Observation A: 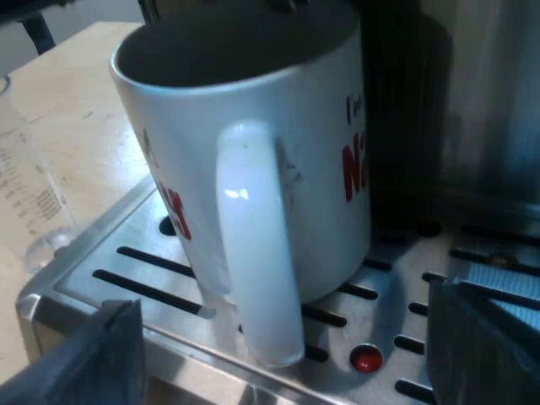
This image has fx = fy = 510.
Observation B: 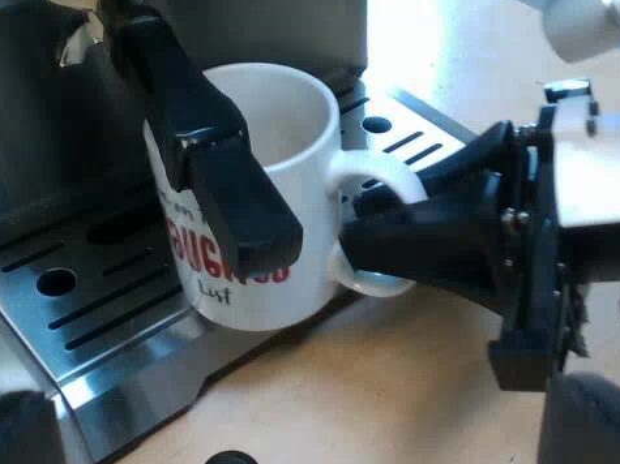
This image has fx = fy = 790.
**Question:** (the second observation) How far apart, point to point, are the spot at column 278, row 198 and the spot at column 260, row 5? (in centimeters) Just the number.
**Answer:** 25.3

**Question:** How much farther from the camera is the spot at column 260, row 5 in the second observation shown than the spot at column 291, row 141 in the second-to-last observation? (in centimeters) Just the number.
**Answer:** 30.4

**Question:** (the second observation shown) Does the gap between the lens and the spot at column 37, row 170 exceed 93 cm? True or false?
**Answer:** False

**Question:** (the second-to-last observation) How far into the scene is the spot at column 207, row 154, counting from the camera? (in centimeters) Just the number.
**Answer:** 14.9

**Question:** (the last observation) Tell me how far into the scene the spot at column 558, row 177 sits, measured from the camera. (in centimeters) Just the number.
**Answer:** 28.0

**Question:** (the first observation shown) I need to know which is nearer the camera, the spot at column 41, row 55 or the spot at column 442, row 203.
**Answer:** spot at column 442, row 203

